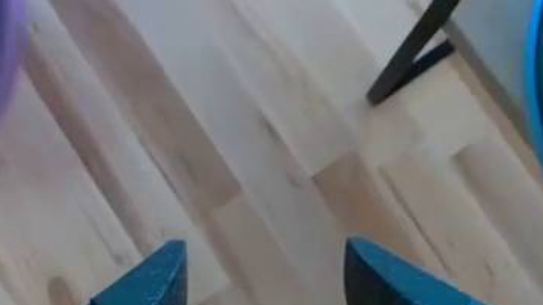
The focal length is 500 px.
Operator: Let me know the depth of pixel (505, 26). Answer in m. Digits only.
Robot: 0.230
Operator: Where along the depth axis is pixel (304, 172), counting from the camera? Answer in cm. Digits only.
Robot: 36.7
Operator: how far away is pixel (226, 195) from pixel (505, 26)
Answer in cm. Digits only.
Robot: 20.7
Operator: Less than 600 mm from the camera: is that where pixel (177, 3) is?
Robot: Yes.
